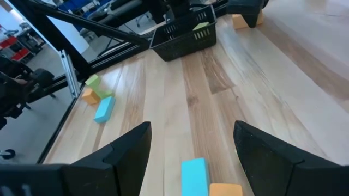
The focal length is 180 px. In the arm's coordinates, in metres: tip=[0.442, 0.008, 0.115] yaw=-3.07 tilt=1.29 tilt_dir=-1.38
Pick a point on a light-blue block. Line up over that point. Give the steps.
Light-blue block: pixel (194, 174)
Going straight down, the gripper lands at: (225, 187)
Offset right in the image ≈ -0.032 m
Offset up in the image ≈ 0.026 m
Image right, in the arm's axes = (cos(yaw), sin(yaw)) = (cos(-3.07), sin(-3.07)) = (-0.997, -0.072)
Image up, in the arm's axes = (-sin(yaw), cos(yaw)) = (0.072, -0.997)
Move = offset right * image right + offset up * image up = -0.032 * (-0.997, -0.072) + 0.026 * (0.072, -0.997) = (0.034, -0.024) m
New position = tip + move = (0.442, 0.008) + (0.034, -0.024) = (0.476, -0.016) m
Length of the move = sqrt(0.034^2 + (-0.024)^2) = 0.042 m
Already lined up (within 0.02 m)? 0.042 >= 0.02, so no
